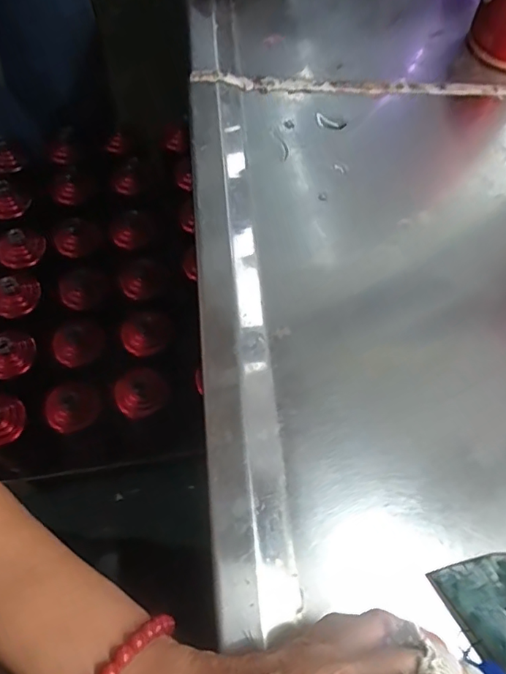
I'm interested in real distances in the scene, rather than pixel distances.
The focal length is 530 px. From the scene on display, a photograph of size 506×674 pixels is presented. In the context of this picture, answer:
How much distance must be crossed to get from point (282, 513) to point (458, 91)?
1.365ft

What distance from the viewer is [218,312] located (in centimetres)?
35.0

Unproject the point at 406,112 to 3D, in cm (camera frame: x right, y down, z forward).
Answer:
(13.8, -19.9, 51.9)

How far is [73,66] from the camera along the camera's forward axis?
1.182 metres

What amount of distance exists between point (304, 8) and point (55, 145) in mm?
576

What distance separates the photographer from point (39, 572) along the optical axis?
21.8 cm

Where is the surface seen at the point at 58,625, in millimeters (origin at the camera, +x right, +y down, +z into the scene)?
(-79, 117, 198)

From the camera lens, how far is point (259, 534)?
281 millimetres

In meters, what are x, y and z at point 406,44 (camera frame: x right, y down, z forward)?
(0.149, -0.285, 0.572)

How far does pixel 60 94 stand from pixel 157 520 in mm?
966

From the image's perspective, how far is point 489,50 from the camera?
20.72 inches

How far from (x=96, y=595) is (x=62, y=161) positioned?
928 mm

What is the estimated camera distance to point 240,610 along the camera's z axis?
0.255 m

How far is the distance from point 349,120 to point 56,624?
468mm

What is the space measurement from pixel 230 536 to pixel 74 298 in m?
0.647

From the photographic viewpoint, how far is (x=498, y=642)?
0.866 ft

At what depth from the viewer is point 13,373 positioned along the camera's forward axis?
76.7cm

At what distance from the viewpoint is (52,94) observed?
1248 mm
